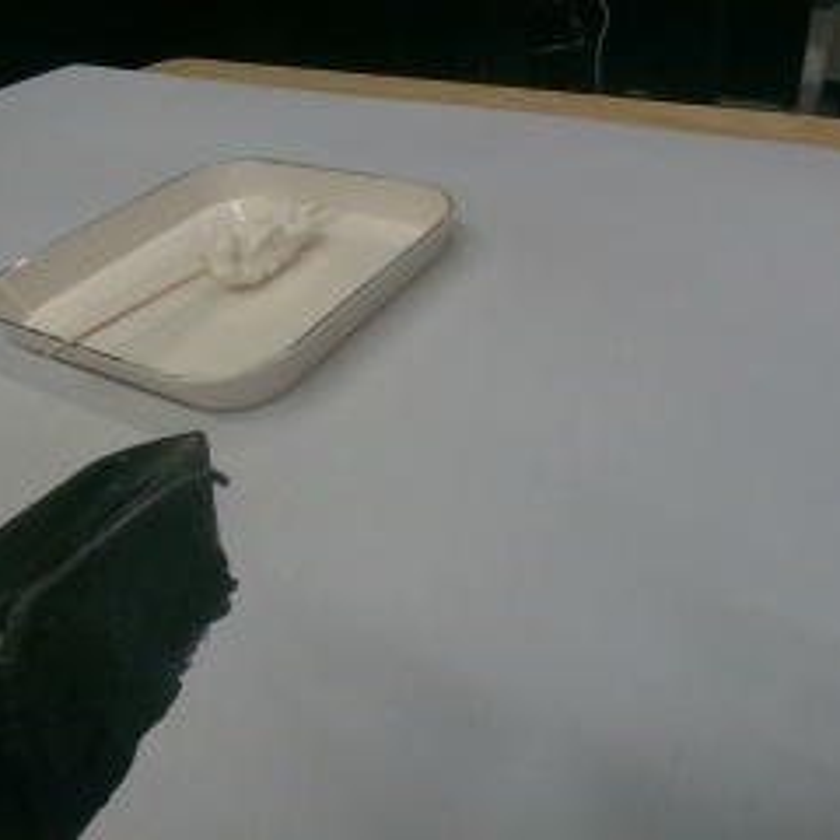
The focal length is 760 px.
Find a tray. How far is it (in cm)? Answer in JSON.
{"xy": [215, 344], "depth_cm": 28.0}
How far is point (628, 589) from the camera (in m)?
0.185
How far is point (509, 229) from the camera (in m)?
0.335
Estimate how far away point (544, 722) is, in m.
0.161
